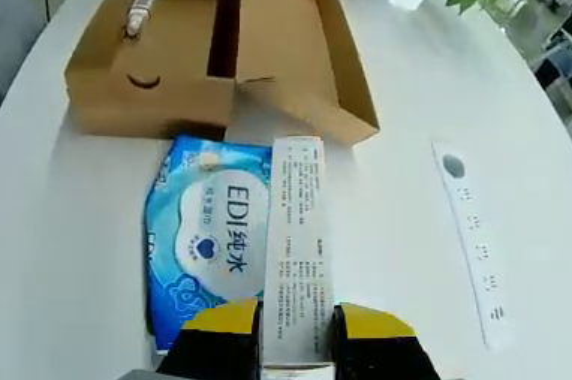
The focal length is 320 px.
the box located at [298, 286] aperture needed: 2.5 centimeters.
